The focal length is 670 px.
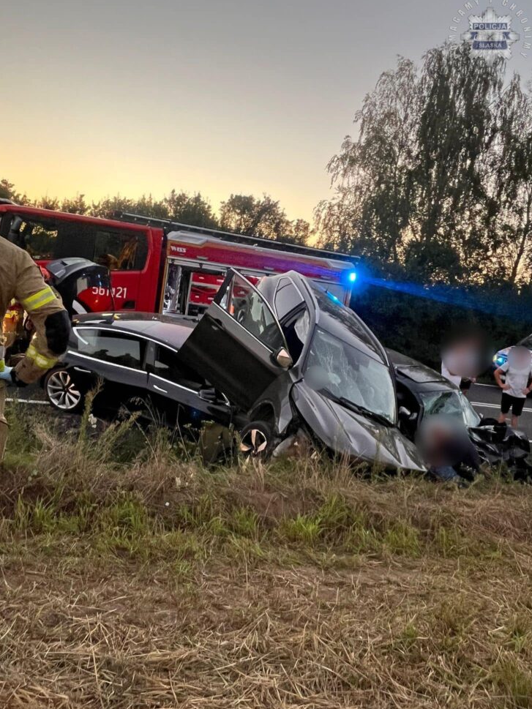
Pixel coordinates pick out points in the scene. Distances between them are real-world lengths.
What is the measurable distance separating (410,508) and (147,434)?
11.1 feet

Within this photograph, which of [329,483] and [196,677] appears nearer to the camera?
[196,677]

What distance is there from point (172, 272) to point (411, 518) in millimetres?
12187

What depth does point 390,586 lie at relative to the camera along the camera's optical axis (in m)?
3.25

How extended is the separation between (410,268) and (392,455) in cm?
1664

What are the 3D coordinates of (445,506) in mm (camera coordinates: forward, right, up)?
(4355, 1159, -984)

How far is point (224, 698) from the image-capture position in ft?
7.02

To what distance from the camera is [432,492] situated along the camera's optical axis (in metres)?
4.78

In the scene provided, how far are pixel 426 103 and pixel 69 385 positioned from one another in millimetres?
20024

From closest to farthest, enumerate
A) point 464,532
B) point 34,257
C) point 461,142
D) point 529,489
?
point 464,532, point 529,489, point 34,257, point 461,142

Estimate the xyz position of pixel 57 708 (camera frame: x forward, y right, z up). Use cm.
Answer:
(204, -63, -107)

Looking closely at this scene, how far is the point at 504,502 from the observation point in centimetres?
468

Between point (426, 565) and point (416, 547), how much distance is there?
0.25m

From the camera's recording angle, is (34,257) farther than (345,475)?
Yes

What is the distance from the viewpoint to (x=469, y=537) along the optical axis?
4.02 metres

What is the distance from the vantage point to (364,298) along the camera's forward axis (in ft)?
68.0

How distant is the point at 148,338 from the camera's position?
307 inches

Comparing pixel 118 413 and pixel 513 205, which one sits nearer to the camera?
pixel 118 413

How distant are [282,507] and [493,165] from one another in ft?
75.6

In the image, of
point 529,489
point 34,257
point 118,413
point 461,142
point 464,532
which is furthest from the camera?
point 461,142

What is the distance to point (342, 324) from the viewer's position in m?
6.94

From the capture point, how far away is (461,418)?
762cm

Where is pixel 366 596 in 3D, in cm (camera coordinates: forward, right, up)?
(309, 46, -111)
